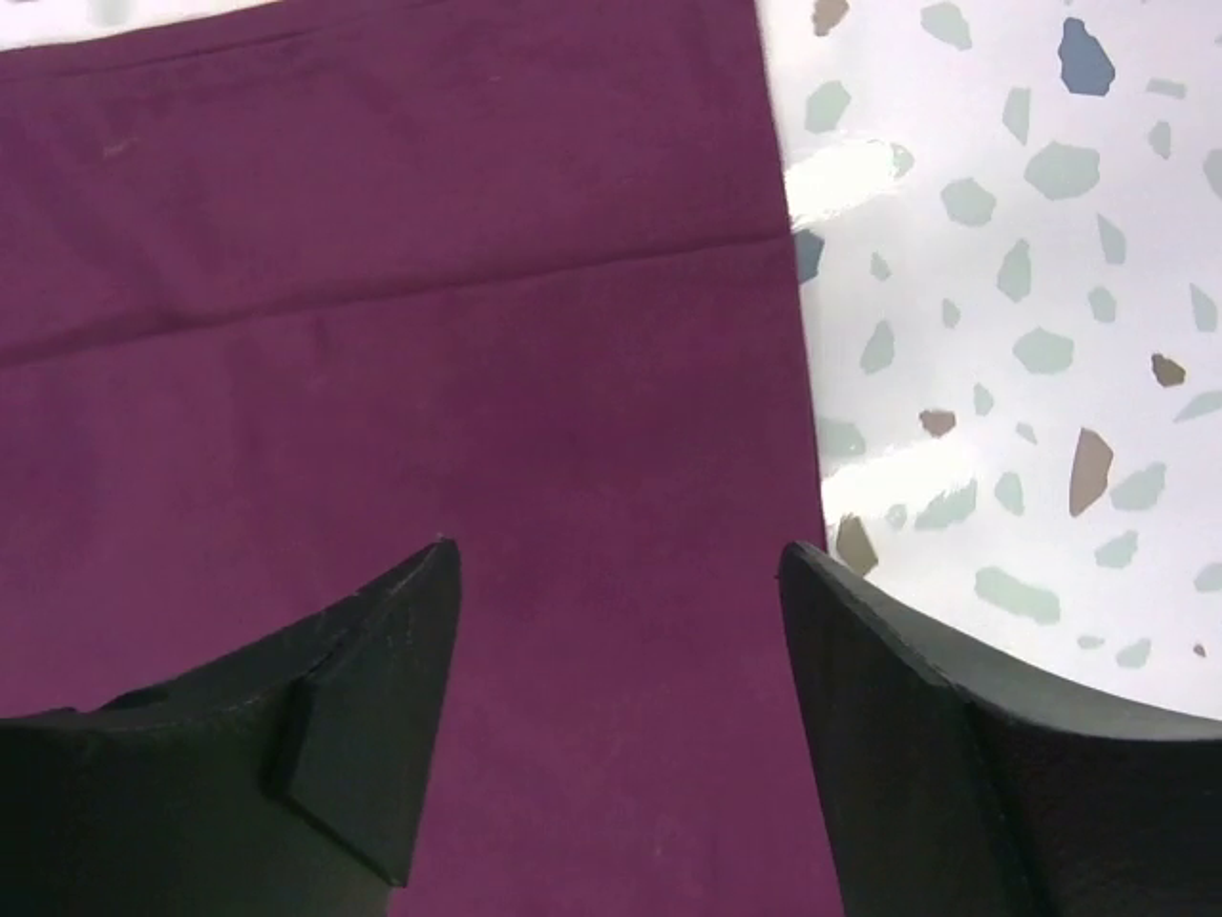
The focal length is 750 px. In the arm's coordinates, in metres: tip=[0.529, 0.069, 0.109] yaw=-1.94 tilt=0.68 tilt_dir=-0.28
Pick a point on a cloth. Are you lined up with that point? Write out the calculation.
Cloth: at (375, 277)
Going straight down, the gripper lands at: (642, 471)
Gap right in the picture ≈ -0.080 m
Gap up in the picture ≈ 0.059 m
Picture right, in the arm's axes = (cos(yaw), sin(yaw)) = (cos(-1.94), sin(-1.94)) = (-0.361, -0.933)
Picture up, in the arm's axes = (-sin(yaw), cos(yaw)) = (0.933, -0.361)
Move = gap right × picture right + gap up × picture up = -0.080 × (-0.361, -0.933) + 0.059 × (0.933, -0.361) = (0.084, 0.053) m
New position = tip + move = (0.529, 0.069) + (0.084, 0.053) = (0.613, 0.122) m
Length of the move = √(0.084² + 0.053²) = 0.099 m
Lined up (within 0.02 m)? 0.099 ≥ 0.02, so no
